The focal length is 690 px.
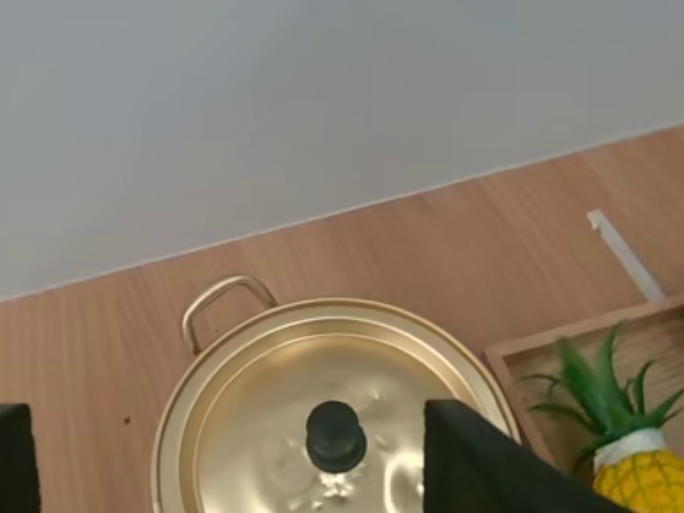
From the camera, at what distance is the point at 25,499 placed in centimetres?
10.7

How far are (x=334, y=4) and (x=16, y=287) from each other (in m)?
0.287

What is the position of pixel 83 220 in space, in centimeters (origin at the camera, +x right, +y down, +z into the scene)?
(-16.7, -2.3, 43.5)

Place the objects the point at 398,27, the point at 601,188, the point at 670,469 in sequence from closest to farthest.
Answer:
the point at 670,469 → the point at 398,27 → the point at 601,188

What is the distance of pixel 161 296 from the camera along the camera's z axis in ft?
1.533

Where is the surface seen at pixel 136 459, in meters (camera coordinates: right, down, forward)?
(-0.120, 0.119, 0.397)

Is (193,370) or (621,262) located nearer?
(193,370)

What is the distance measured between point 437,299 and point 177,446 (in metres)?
0.204

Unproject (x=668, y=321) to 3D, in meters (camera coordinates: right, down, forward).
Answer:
(0.198, 0.039, 0.430)

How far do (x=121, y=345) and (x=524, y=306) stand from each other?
0.863 ft

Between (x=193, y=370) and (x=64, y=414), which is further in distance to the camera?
(x=64, y=414)

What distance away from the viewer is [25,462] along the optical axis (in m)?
0.107

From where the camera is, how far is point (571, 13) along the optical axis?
429 millimetres

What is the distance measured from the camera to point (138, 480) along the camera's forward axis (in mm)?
389

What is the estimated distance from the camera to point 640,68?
0.487 m

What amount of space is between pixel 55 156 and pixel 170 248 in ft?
0.378

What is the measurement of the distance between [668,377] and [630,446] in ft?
0.305

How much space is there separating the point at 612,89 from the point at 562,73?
50mm

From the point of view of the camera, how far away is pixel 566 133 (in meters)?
0.518

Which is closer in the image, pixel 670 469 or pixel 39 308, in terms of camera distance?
pixel 670 469

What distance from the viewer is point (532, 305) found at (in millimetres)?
454

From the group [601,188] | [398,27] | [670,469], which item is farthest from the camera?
[601,188]

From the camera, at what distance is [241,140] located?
0.426m
